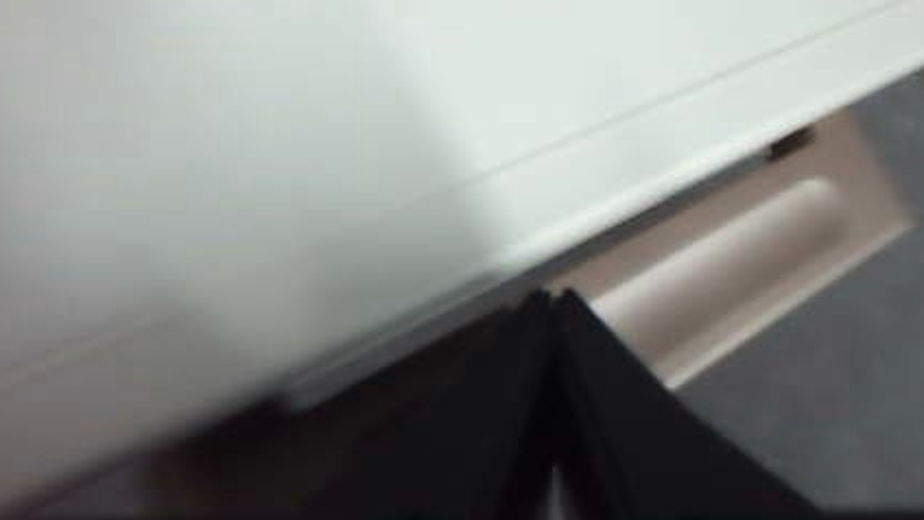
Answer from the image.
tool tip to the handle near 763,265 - 5.2 cm
